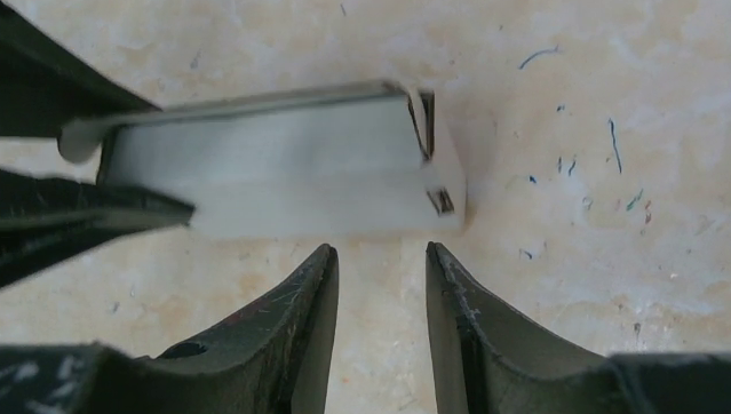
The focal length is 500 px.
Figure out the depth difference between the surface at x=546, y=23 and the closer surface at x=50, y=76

about 6.2 centimetres

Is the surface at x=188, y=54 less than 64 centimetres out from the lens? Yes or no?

yes

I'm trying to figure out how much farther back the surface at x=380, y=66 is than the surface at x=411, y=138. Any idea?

about 9.4 centimetres

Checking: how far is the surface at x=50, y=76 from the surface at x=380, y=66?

about 14.3 centimetres

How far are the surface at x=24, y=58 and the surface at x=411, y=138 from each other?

about 12.3 centimetres

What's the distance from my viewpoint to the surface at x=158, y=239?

about 27.9 centimetres

